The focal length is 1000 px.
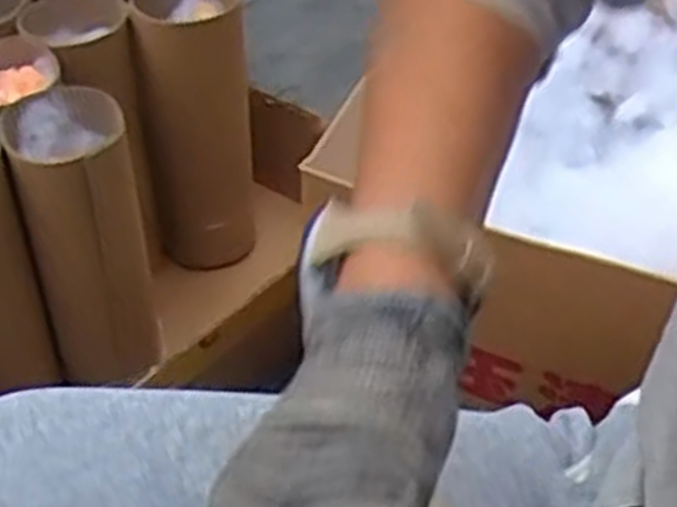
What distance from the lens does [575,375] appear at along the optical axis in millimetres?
677

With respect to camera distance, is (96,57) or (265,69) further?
(265,69)

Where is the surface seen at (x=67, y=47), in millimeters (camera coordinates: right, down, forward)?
(-217, -165, 781)

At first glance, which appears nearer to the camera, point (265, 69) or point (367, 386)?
point (367, 386)

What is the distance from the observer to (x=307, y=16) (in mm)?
1433

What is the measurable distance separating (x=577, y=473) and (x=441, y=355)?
0.217m

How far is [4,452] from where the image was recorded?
422mm

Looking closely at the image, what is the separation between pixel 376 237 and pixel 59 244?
0.499 m

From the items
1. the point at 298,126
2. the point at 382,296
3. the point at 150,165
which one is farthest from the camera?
the point at 298,126

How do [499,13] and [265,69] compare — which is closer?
[499,13]

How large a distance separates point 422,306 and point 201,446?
18.6 centimetres

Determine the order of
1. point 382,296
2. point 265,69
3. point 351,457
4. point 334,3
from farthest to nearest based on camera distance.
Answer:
point 334,3 → point 265,69 → point 382,296 → point 351,457

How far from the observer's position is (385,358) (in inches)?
10.89

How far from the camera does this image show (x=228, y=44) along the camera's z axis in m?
0.854

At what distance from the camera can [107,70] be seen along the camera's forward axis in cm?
81.4

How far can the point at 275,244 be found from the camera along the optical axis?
3.273 feet

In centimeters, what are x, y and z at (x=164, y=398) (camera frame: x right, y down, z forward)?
(-8.2, 6.8, 46.6)

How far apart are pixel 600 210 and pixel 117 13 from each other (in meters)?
0.460

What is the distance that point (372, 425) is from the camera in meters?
0.262

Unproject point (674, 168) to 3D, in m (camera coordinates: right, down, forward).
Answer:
(0.296, -0.075, 0.898)

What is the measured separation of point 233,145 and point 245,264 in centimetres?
13.0

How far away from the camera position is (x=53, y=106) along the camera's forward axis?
732mm

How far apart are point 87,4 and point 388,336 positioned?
0.642m
